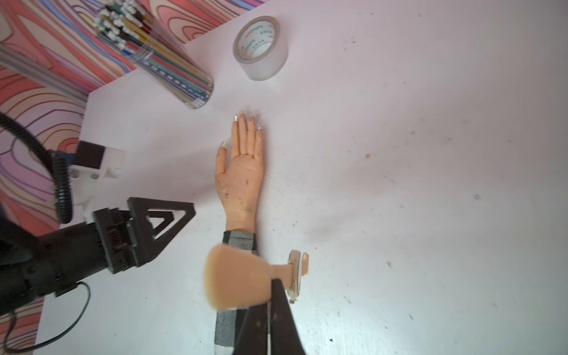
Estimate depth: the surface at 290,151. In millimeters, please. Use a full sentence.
Along the camera's viewing axis, the surface at 290,151 is 343 millimeters out.
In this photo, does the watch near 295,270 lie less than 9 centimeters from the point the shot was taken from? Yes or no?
no
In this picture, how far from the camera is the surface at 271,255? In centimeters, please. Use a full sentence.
From the lens, the surface at 271,255 is about 31.1 centimeters away.
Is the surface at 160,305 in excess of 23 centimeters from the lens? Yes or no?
yes
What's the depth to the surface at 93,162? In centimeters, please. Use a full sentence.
In camera coordinates, the surface at 93,162 has a depth of 23.7 centimeters.
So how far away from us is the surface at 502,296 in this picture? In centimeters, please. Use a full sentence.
From the lens, the surface at 502,296 is about 21.2 centimeters away.
